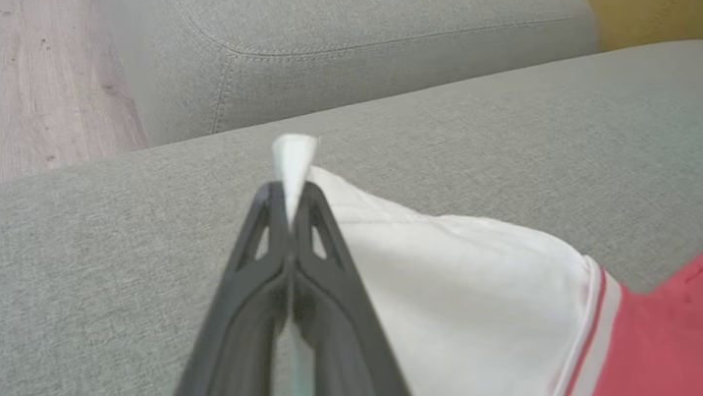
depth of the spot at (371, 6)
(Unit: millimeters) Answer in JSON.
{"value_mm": 477}
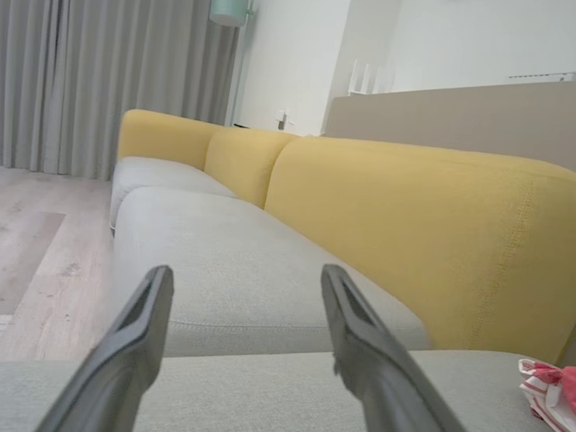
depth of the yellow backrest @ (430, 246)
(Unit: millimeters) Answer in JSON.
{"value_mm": 835}
